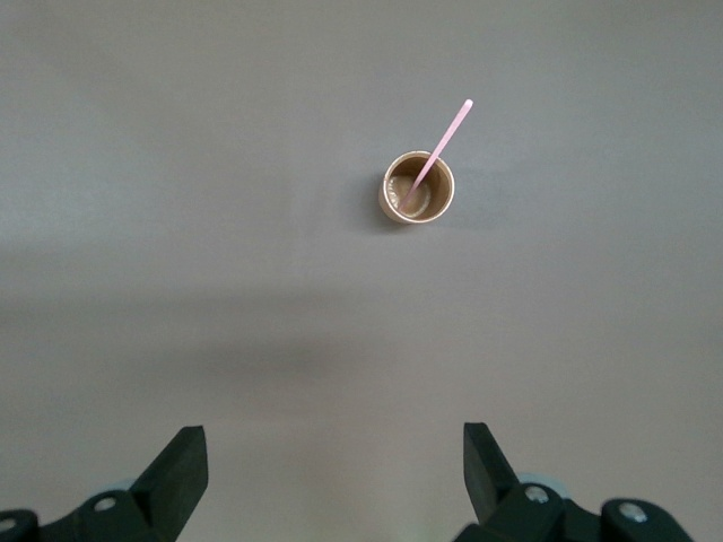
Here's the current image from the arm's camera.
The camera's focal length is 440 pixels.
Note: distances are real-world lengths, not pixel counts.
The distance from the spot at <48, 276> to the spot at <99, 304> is 8 cm.
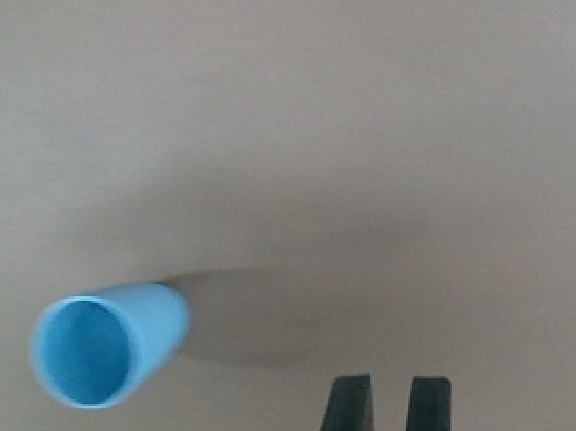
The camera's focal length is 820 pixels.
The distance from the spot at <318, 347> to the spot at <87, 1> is 34 cm.
